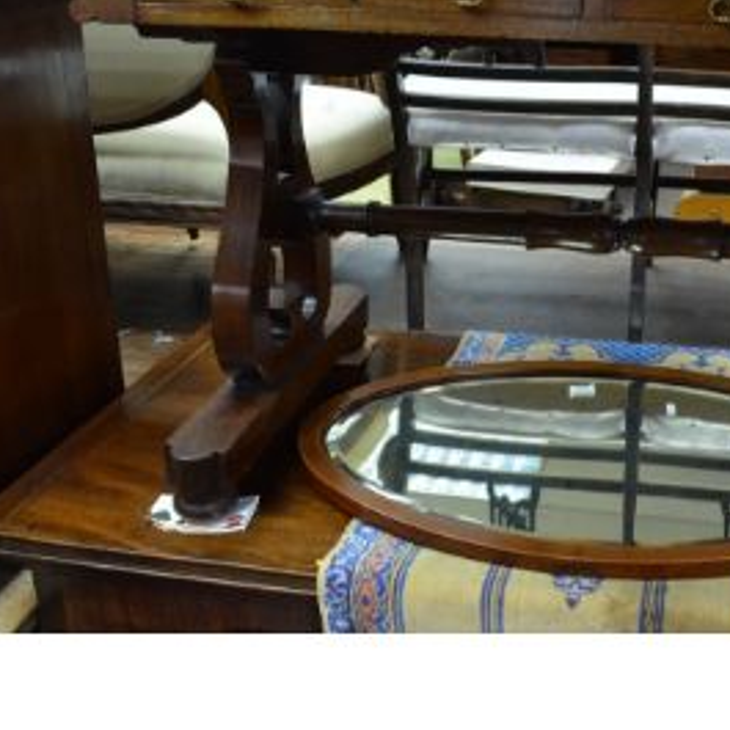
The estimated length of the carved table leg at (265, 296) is 0.56 m.
